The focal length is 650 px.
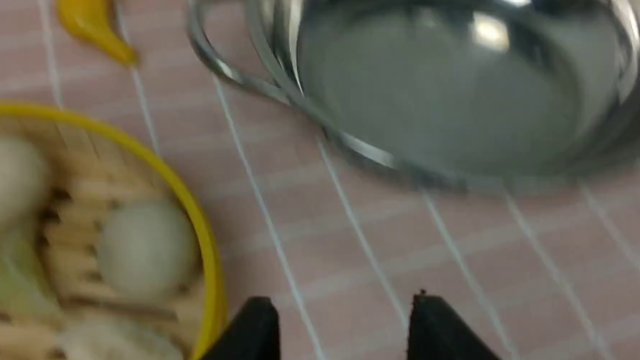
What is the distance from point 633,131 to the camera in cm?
34.9

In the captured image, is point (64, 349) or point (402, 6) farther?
point (402, 6)

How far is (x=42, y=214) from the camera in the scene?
1.115ft

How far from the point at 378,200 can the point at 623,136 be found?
138 mm

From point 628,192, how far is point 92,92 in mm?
334

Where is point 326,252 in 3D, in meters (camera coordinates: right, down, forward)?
(0.003, 0.040, 0.355)

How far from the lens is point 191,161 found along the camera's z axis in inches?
14.96

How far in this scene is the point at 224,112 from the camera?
405 millimetres

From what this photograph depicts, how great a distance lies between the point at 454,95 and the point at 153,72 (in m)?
0.19

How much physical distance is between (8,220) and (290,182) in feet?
0.49

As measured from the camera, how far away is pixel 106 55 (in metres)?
0.42

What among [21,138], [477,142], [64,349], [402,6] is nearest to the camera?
[64,349]

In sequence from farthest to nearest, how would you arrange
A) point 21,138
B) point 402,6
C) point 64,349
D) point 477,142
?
point 402,6 → point 477,142 → point 21,138 → point 64,349

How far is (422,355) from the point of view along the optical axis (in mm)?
102

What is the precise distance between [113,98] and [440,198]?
208mm

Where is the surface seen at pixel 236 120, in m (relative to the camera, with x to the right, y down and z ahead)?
(-0.052, -0.037, 0.402)

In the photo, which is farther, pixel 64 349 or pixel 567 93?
pixel 567 93

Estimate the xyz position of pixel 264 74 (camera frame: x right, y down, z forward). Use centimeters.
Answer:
(-3.6, -6.9, 42.5)

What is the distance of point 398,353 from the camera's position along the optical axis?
0.33 m

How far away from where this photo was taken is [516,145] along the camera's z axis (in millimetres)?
382

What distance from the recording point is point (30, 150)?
0.33m

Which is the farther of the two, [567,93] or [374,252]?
[567,93]

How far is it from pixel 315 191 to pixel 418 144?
66mm
